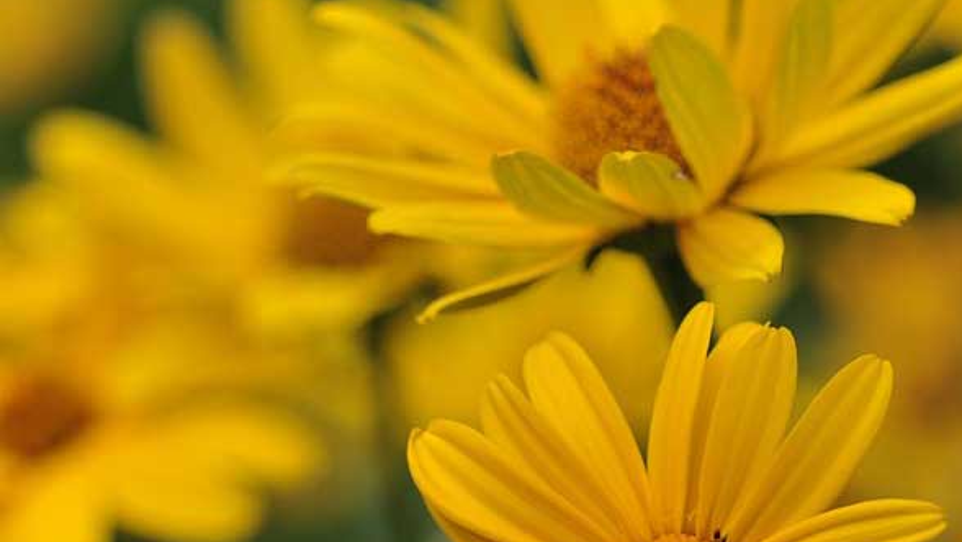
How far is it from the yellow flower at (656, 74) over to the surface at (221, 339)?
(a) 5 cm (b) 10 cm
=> b
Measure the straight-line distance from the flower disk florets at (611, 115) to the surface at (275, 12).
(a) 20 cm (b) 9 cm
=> b
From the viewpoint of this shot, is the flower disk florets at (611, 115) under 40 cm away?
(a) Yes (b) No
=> a
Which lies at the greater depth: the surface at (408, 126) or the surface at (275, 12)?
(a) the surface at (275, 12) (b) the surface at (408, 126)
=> a
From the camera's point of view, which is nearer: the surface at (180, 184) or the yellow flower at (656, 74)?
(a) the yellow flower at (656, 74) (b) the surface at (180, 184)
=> a
